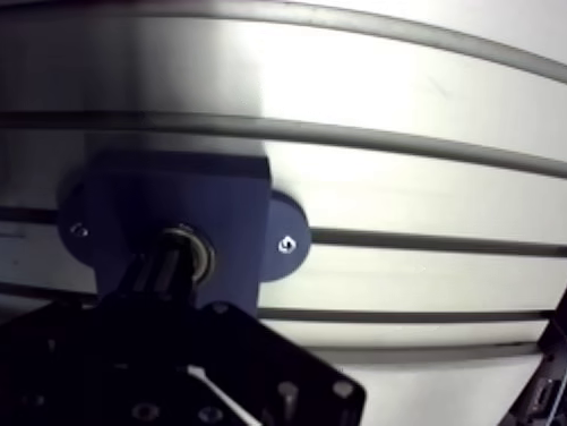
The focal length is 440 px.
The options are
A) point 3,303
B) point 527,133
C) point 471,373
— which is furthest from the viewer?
point 471,373

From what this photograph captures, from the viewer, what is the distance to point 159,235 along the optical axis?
17.0 cm

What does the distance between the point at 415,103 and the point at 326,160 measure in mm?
48

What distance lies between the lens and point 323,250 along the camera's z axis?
212 mm

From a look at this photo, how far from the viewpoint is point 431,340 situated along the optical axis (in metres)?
0.248

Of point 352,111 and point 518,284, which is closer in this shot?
point 352,111

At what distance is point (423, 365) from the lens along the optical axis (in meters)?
0.244

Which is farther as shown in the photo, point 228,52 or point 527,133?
point 527,133

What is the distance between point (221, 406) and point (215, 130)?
124mm

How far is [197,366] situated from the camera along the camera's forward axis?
5.07 inches

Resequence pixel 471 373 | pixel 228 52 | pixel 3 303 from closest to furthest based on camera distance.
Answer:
pixel 228 52, pixel 3 303, pixel 471 373

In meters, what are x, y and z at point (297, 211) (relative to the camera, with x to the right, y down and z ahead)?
(0.006, -0.001, 0.191)

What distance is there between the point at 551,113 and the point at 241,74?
154 millimetres

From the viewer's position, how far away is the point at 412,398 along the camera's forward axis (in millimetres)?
256

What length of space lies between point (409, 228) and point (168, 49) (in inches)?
5.45

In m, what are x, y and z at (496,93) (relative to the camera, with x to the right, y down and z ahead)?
(0.100, -0.055, 0.179)

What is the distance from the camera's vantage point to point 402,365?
243 mm

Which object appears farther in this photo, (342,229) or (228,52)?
(342,229)

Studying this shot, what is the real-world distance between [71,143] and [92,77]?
0.032m

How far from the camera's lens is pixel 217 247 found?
0.177 m

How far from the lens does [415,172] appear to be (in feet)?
0.643

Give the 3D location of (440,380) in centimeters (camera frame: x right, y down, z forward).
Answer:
(10.2, 10.5, 25.0)

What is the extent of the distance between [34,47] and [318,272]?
0.172 meters
